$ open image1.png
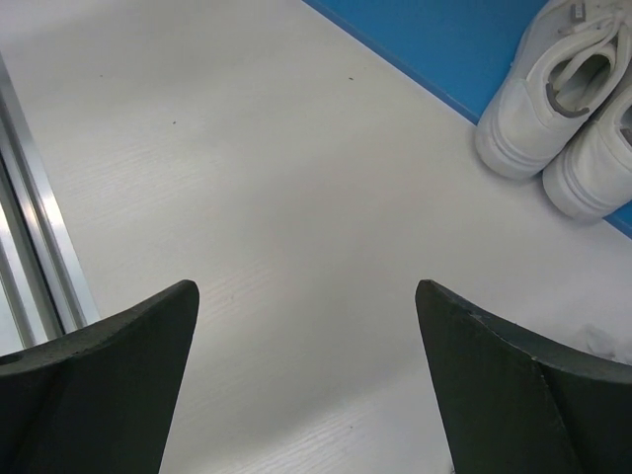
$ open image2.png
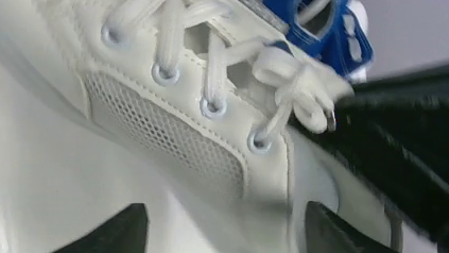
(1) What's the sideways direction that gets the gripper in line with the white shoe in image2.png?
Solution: Left.
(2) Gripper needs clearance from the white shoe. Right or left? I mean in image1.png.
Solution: Left.
